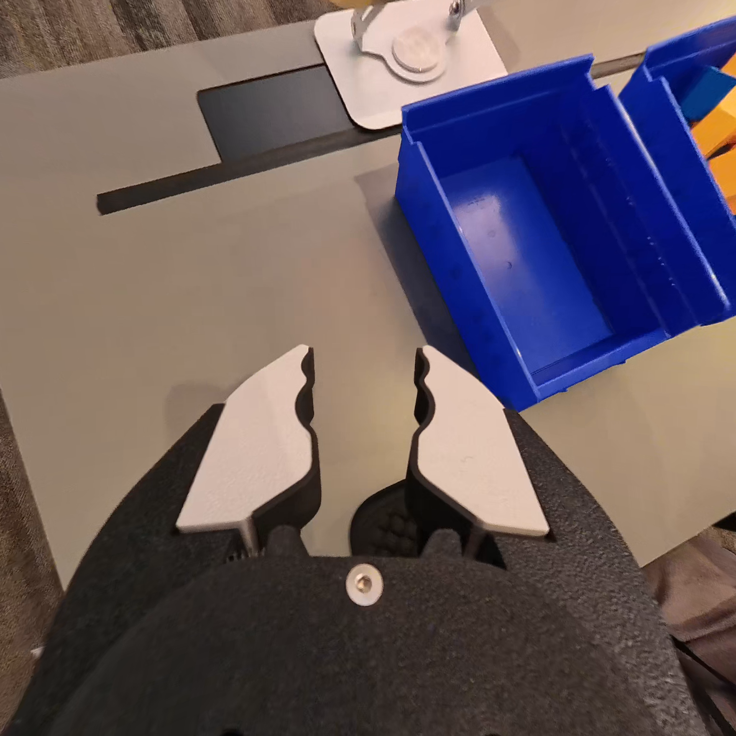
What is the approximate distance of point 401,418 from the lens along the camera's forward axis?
1.102ft

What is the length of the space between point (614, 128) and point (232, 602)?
0.459 m

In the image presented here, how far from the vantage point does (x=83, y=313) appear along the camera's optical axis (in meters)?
0.311

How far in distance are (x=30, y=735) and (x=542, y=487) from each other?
89 mm

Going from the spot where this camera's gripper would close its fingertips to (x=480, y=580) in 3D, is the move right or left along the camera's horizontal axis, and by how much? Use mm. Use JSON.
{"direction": "right", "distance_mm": 19}

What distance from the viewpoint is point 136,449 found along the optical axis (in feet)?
0.983

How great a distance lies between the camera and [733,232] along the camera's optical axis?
287mm

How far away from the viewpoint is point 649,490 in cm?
35.8

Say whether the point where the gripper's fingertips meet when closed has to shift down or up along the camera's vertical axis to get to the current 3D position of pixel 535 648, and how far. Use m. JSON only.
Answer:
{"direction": "down", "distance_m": 0.047}

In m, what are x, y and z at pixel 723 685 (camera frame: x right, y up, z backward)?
(0.321, -0.286, -0.278)

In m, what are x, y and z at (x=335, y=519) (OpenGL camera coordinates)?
(-0.033, -0.154, -0.313)

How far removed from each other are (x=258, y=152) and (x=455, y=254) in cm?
26.3

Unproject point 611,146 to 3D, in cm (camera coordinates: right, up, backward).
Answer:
(24.6, 22.5, -31.3)

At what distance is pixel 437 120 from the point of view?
296mm

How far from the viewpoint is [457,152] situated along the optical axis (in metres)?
0.347

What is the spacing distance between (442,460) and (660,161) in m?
0.443

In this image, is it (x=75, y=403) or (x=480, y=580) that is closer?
(x=480, y=580)

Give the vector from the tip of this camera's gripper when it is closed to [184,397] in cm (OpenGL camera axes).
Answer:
(-18.4, -3.7, -16.7)

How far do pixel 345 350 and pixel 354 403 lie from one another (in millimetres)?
58

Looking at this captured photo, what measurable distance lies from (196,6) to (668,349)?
6.212 ft

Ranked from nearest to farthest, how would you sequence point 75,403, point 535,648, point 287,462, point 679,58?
point 535,648
point 287,462
point 75,403
point 679,58

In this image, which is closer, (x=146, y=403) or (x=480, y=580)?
(x=480, y=580)

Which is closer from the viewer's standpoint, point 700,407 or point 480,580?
point 480,580

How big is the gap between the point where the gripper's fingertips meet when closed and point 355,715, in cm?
11.8

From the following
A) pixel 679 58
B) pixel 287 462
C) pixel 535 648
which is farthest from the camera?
pixel 679 58

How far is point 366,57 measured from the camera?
388 mm

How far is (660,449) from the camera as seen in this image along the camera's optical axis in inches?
14.45
